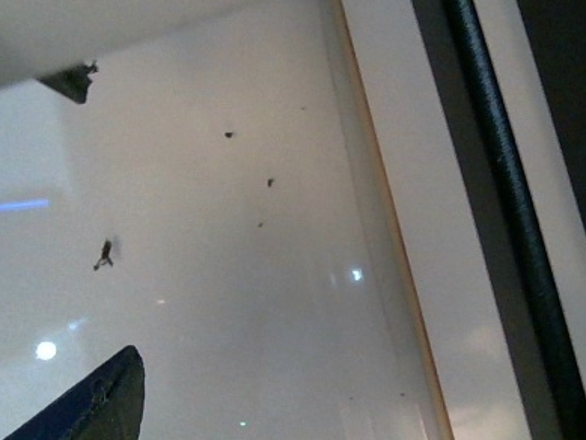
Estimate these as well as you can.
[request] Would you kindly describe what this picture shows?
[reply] It shows a close view of a pale, glossy surface with scattered dark bits and bright reflections, a thin tan strip running along it, and a dark rod-like bar at the right.
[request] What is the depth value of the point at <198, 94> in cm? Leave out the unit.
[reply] 28
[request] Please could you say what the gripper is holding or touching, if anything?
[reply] The gripper doesn't appear to be holding anything, and it isn't clear whether it is touching the surface.
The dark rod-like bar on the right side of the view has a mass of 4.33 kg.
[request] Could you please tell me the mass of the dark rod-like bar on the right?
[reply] The dark rod-like bar on the right has a mass of 4.33 kg.
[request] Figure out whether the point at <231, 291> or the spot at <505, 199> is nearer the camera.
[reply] spot at <505, 199>
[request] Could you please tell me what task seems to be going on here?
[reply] No particular task is clear from this photo, which mostly shows a pale, glossy surface with some dark specks on it.
